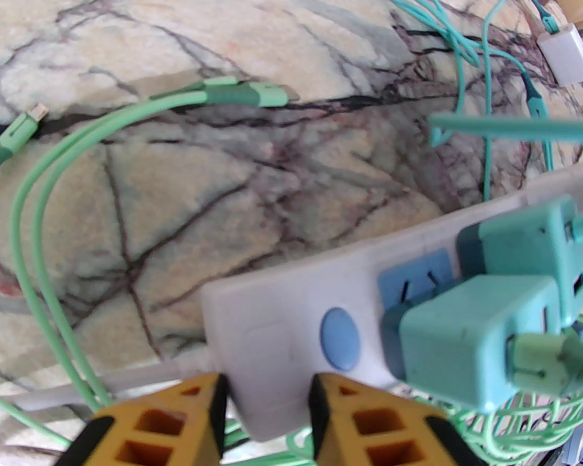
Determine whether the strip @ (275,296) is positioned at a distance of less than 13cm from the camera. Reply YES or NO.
YES.
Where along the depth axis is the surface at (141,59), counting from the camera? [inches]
4.2
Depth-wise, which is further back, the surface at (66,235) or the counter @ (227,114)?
counter @ (227,114)
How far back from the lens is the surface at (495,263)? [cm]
10.0
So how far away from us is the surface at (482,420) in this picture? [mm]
188
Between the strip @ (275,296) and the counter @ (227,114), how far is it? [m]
0.067
